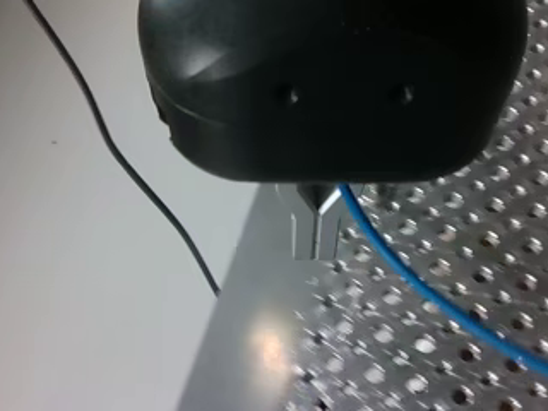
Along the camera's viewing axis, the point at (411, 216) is 0.282 m out.
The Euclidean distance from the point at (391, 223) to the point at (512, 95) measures 0.106 m.
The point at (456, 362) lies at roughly 0.244 m from the camera.
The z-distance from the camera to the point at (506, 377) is 0.236 m.
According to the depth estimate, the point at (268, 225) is 0.302 m from the camera.
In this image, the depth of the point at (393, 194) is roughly 0.292 m.
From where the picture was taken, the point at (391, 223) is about 0.283 m away.
